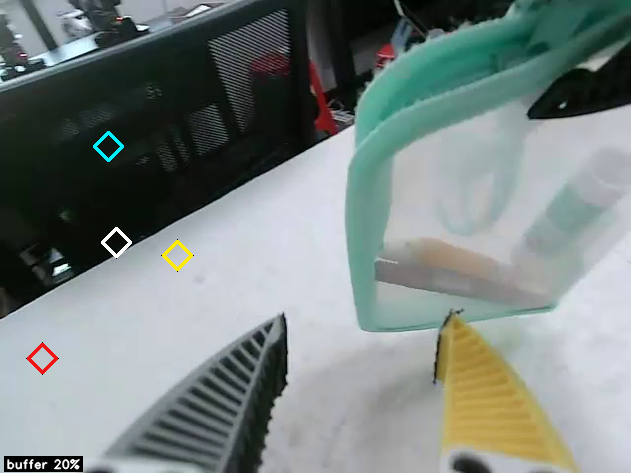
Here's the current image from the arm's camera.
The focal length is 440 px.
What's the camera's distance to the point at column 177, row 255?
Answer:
That's 463 millimeters.
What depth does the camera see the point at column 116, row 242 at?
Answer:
Close to 698 millimeters.
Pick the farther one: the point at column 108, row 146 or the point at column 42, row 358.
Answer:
The point at column 108, row 146 is more distant.
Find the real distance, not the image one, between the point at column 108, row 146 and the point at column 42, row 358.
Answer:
Close to 297 millimeters.
